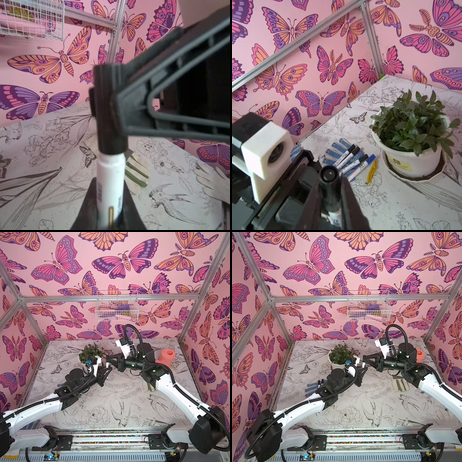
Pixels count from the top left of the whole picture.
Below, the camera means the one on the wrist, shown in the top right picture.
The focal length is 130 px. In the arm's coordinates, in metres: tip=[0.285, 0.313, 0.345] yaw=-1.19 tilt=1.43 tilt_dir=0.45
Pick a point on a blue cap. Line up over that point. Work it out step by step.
Blue cap: pixel (370, 159)
Going straight down, the gripper lands at: (328, 185)
Gap right in the image ≈ 0.002 m
Gap up in the image ≈ 0.217 m
Image right, in the arm's axes = (cos(yaw), sin(yaw)) = (cos(-1.19), sin(-1.19)) = (0.372, -0.928)
Image up, in the arm's axes = (-sin(yaw), cos(yaw)) = (0.928, 0.372)
Move = gap right × image right + gap up × image up = 0.002 × (0.372, -0.928) + 0.217 × (0.928, 0.372) = (0.202, 0.079) m
Target = tip + move = (0.285, 0.313) + (0.202, 0.079) = (0.487, 0.392) m
Distance to move = √(0.202² + 0.079²) = 0.217 m
Lined up to begin with (within 0.02 m)? 0.217 ≥ 0.02, so no
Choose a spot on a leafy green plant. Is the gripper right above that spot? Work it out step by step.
Leafy green plant: pixel (410, 123)
Going straight down, the gripper lands at: (328, 185)
Gap right in the image ≈ 0.114 m
Gap up in the image ≈ 0.147 m
Image right, in the arm's axes = (cos(yaw), sin(yaw)) = (cos(-1.19), sin(-1.19)) = (0.372, -0.928)
Image up, in the arm's axes = (-sin(yaw), cos(yaw)) = (0.928, 0.372)
Move = gap right × image right + gap up × image up = 0.114 × (0.372, -0.928) + 0.147 × (0.928, 0.372) = (0.179, -0.051) m
Target = tip + move = (0.285, 0.313) + (0.179, -0.051) = (0.464, 0.262) m
Distance to move = √(0.179² + (-0.051)²) = 0.186 m
Lined up (within 0.02 m)? 0.186 ≥ 0.02, so no
